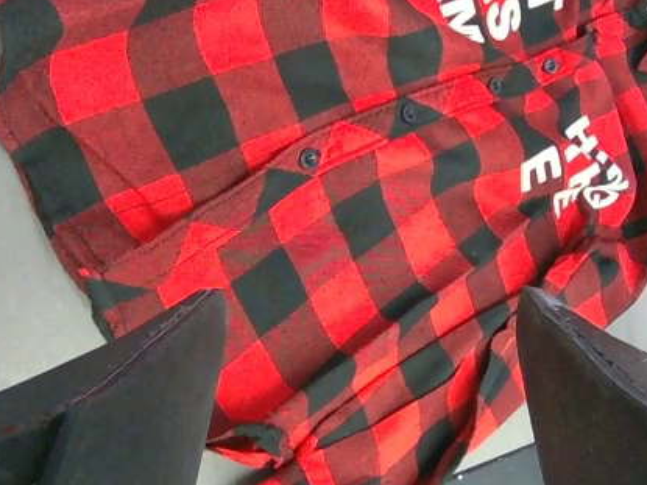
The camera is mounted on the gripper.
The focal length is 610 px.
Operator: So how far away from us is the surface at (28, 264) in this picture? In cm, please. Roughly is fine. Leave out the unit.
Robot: 29
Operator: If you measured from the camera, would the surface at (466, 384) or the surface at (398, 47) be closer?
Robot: surface at (398, 47)
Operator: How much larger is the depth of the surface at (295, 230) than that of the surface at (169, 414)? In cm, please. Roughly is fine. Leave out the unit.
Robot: 25
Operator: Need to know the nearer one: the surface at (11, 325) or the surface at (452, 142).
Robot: surface at (11, 325)
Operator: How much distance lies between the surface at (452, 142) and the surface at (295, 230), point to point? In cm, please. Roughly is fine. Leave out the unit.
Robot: 13
